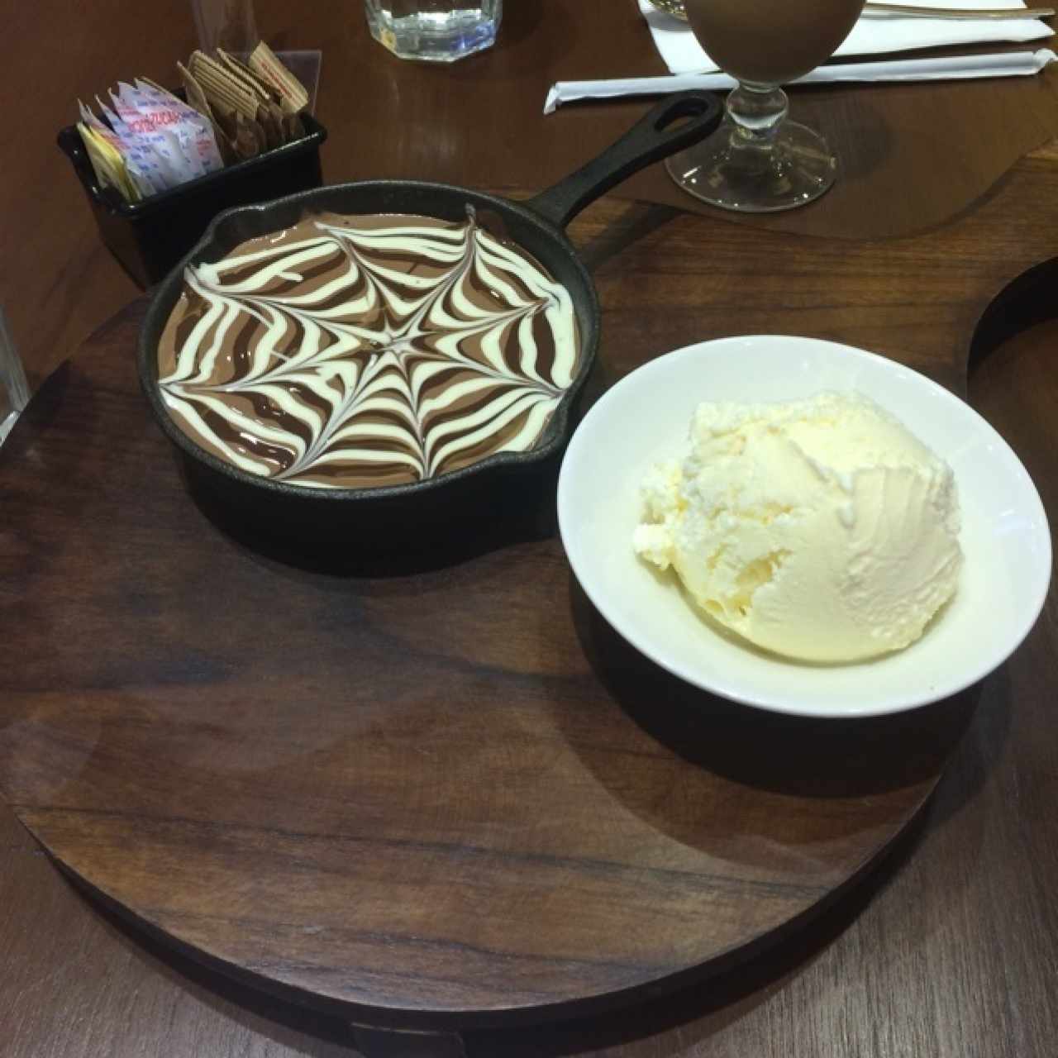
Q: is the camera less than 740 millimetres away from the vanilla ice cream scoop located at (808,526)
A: Yep.
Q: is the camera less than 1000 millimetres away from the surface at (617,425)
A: Yep.
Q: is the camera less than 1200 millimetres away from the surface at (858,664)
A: Yep.
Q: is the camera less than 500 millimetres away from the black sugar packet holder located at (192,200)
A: Nope.
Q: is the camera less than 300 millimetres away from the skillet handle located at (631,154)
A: Nope.
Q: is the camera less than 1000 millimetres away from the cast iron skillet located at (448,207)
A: Yep.
